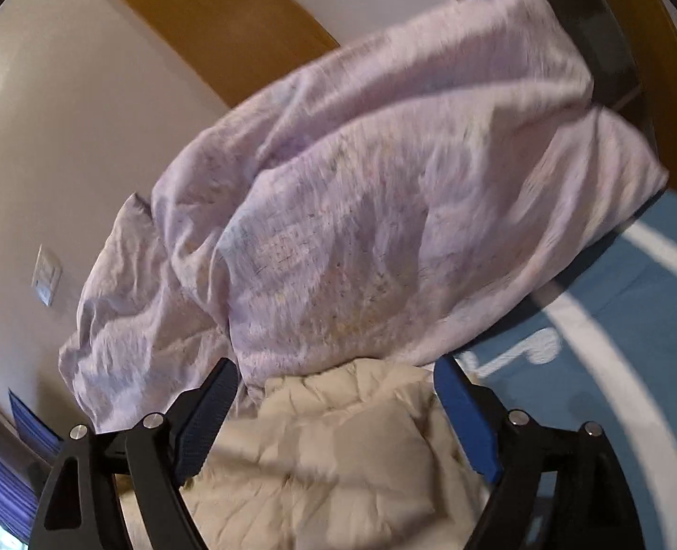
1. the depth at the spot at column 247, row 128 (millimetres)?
~232 millimetres
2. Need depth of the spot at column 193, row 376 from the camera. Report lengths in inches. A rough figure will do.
~14 inches
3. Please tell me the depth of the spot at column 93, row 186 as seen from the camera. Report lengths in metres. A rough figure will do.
~0.34 metres
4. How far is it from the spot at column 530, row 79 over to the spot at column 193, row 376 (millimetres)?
~542 millimetres
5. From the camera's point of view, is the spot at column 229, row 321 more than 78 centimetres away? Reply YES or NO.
NO
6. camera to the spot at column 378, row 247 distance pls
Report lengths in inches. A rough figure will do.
~9 inches
